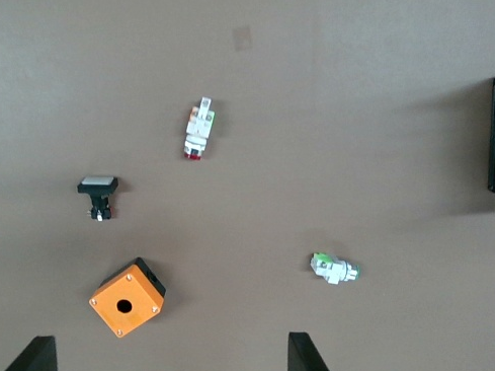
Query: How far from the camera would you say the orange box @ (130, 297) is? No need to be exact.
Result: That's 21 in.
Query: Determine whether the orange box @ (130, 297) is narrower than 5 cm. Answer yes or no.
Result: No
